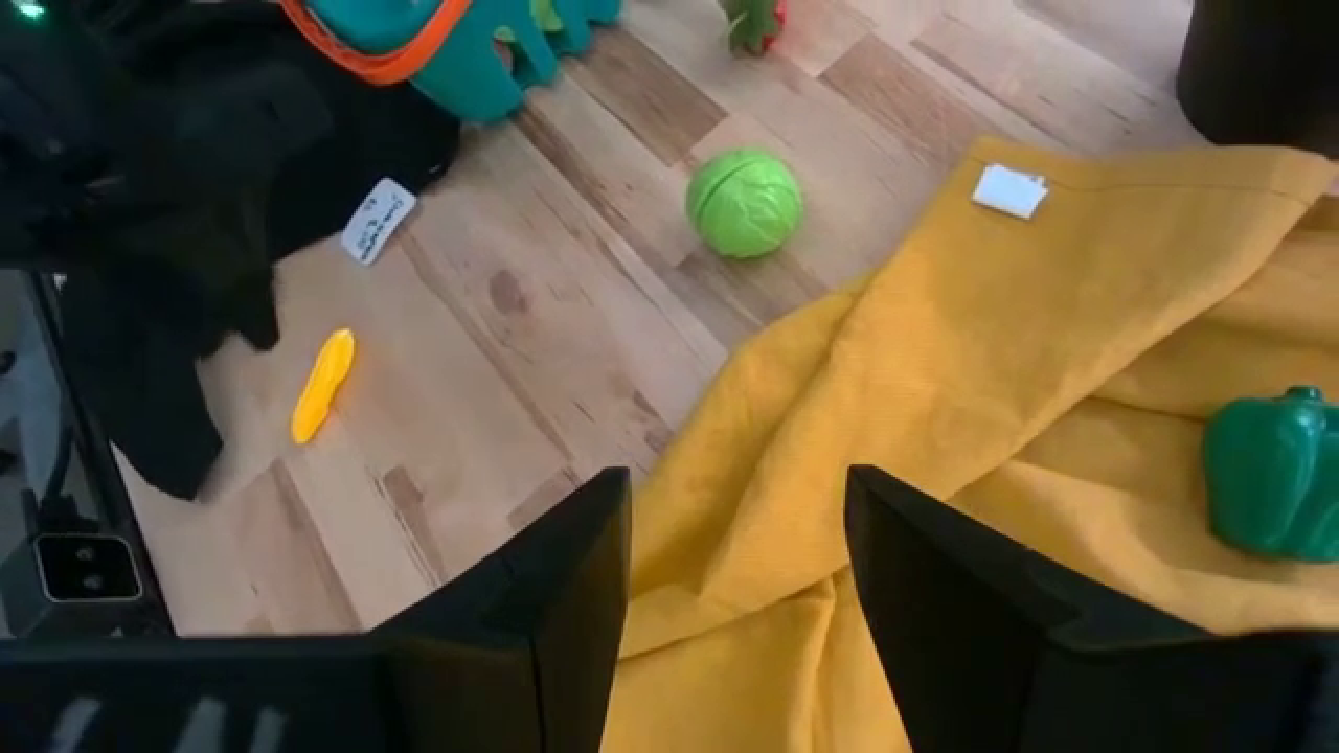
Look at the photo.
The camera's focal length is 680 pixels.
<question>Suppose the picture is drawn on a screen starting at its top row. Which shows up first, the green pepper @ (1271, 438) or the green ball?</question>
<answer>The green ball</answer>
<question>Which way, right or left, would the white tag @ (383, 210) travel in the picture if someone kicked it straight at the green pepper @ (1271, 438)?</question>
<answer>Right</answer>
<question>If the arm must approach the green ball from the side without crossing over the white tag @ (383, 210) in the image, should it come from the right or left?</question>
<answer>Right</answer>
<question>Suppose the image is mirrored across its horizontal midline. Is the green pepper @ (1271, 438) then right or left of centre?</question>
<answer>Right</answer>
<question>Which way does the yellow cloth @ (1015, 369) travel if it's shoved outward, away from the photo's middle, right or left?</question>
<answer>Right</answer>
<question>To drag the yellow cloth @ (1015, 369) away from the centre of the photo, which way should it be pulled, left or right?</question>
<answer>Right</answer>
